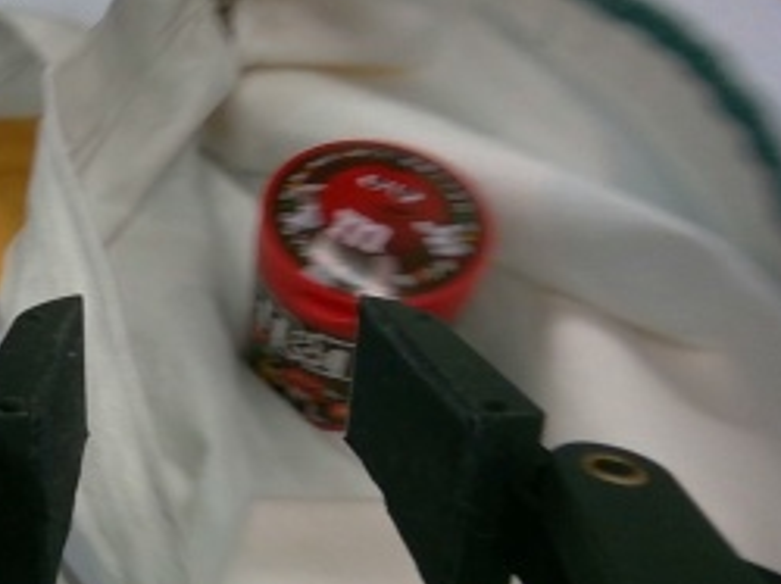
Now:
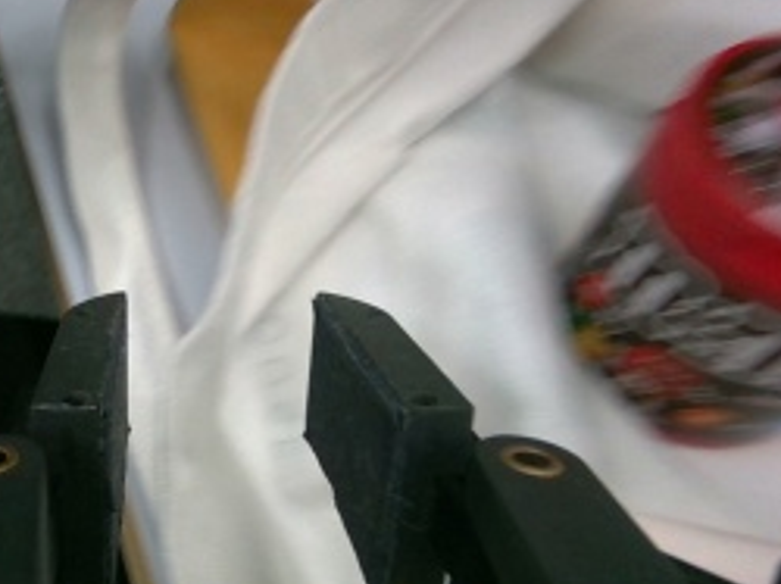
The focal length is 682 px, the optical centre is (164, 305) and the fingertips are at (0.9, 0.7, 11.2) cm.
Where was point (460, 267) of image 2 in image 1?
[165, 334]
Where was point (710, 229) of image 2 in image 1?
[286, 285]
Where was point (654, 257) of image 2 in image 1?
[272, 307]
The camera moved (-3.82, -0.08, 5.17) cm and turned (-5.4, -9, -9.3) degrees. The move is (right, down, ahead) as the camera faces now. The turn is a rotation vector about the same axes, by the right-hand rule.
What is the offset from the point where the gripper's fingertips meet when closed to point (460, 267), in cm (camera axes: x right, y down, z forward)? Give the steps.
In image 1: (165, 334)
Lens distortion: small
With the camera's turn undone = (165, 334) rotated by (5.4, 9, 9.3) degrees = (273, 278)
Parallax in x = 273 − 460 = -187 px
Pixels from centre = 273 − 164 = 109 px
Depth = (focal length × move right − pixels from centre × move ahead) / parallax = (682 × (-3.82) − 109 × 5.17) / (-187) = (-2605.24 − 563.53) / (-187) = -3168.77 / (-187) = 16.9 cm
Right of the camera = (x − centre x) × depth / focal length = (460 − 164) × 16.9 / 682 = 7.3 cm
Down from the camera = (y − centre y) × depth / focal length = (267 − 305) × 16.9 / 682 = -0.9 cm
From the fingertips = (right, down, depth) − fingertips = (7.3, -0.9, 16.9) − (0.9, 0.7, 11.2) = (6.4, -1.6, 5.7) cm
Between the fingers? no
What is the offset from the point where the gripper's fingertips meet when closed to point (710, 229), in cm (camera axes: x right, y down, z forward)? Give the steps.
In image 1: (286, 285)
Lens distortion: small
With the camera's turn undone = (286, 285) rotated by (5.4, 9, 9.3) degrees = (409, 248)
Parallax in x = 409 − 710 = -301 px
Pixels from centre = 409 − 164 = 245 px
Depth = (focal length × move right − pixels from centre × move ahead) / parallax = (682 × (-3.82) − 245 × 5.17) / (-301) = (-2605.24 − 1266.65) / (-301) = -3871.89 / (-301) = 12.9 cm
Right of the camera ≈ 10.5 cm
Down from the camera ≈ -1.5 cm
From the fingertips = (right, down, depth) − fingertips = (10.5, -1.5, 12.9) − (0.9, 0.7, 11.2) = (9.6, -2.2, 1.7) cm
Between the fingers? no
